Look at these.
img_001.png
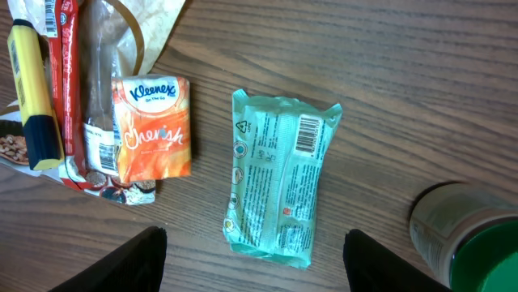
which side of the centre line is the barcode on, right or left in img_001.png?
Left.

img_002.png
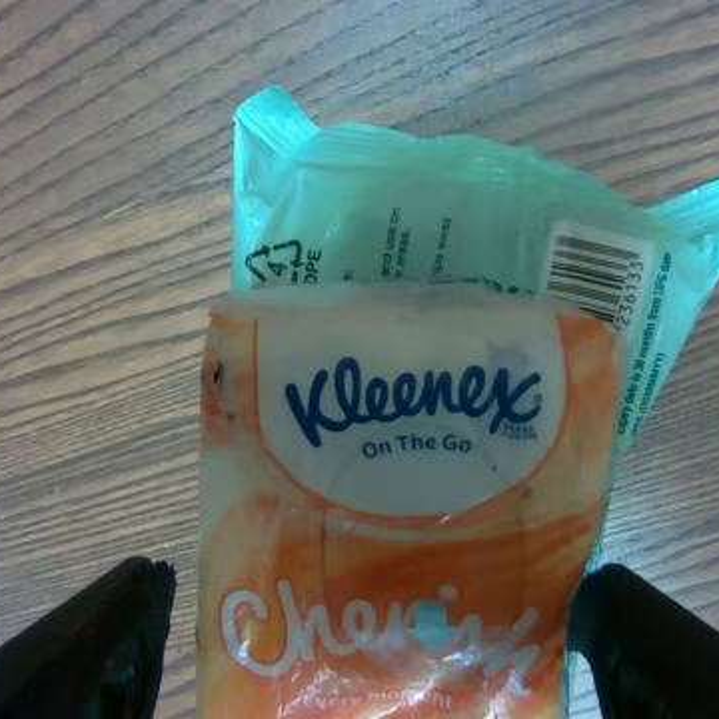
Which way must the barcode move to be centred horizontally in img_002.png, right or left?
Left.

